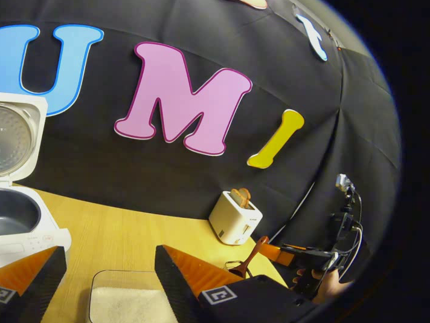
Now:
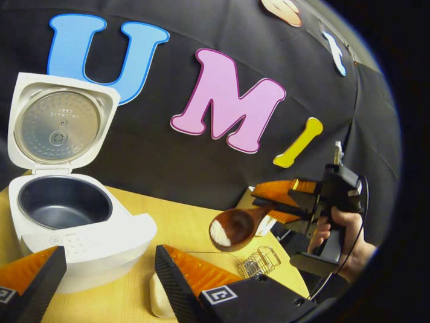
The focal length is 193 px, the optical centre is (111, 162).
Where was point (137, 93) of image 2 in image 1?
[75, 99]
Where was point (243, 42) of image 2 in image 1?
[192, 31]
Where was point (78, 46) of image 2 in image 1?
[14, 57]
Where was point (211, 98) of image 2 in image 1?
[158, 97]
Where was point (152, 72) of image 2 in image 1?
[88, 75]
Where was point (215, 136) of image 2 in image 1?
[168, 139]
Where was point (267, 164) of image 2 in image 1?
[240, 166]
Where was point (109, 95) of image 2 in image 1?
[34, 106]
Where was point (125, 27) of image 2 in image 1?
[58, 32]
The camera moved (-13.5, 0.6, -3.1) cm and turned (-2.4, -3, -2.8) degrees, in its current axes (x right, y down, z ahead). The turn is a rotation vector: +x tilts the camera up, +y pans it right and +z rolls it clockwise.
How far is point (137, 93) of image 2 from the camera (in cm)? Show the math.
In image 1: (75, 99)
Lens distortion: too large to triangulate
Depth ≈ 50.7 cm
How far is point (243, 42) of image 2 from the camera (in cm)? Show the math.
In image 1: (192, 31)
Lens distortion: too large to triangulate
Depth ≈ 35.7 cm
